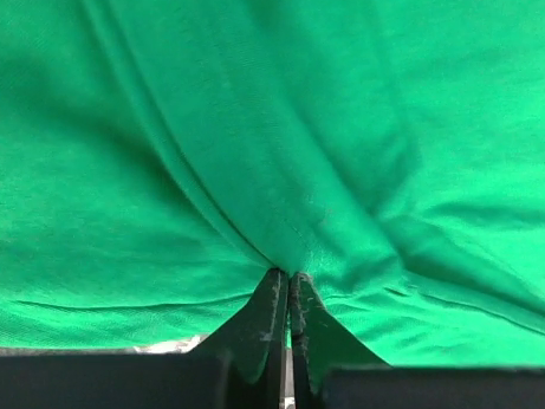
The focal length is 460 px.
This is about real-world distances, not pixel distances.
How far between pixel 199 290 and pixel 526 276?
0.640 ft

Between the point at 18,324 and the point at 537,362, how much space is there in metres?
0.35

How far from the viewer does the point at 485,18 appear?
15.9 centimetres

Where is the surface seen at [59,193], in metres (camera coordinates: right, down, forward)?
(-0.060, -0.003, 0.132)

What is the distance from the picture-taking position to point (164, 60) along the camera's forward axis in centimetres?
12.9

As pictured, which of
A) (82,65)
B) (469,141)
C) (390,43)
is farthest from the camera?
(469,141)

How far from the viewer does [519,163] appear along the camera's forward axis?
0.20 m

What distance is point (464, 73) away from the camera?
169 millimetres

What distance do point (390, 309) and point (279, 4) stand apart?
0.511ft

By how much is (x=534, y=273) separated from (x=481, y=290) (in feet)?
0.12

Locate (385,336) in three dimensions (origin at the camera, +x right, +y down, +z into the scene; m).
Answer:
(0.063, 0.073, 0.248)

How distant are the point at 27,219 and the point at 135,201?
29 millimetres

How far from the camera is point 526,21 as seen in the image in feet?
0.54

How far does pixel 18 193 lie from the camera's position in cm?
12.7

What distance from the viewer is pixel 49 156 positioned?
126 millimetres

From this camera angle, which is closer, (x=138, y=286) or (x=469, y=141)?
(x=138, y=286)

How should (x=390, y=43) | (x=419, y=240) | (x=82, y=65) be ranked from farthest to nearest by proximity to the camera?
1. (x=419, y=240)
2. (x=390, y=43)
3. (x=82, y=65)

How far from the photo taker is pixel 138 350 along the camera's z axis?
0.17 m

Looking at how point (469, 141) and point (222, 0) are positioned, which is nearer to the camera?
point (222, 0)

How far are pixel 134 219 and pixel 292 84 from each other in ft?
0.21

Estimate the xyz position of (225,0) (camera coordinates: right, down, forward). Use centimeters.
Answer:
(-1.3, -5.5, 12.7)

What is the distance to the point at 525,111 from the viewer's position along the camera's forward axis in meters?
0.19
